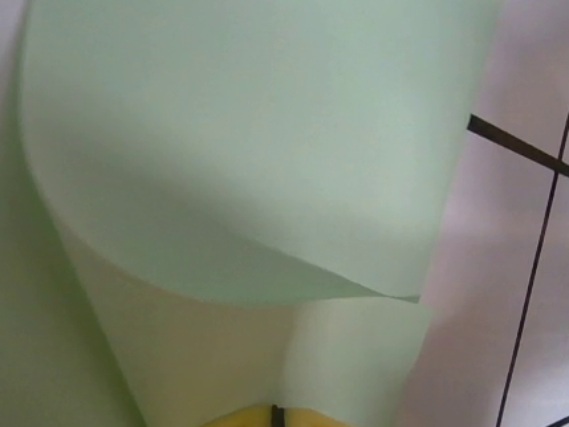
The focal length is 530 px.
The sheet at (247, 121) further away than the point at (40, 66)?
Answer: Yes.
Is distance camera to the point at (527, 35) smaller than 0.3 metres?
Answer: Yes.
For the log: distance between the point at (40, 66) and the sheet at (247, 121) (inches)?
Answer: 1.2
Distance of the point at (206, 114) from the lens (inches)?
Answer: 3.0
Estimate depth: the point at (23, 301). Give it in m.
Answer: 0.063
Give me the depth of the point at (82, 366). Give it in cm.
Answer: 6.9
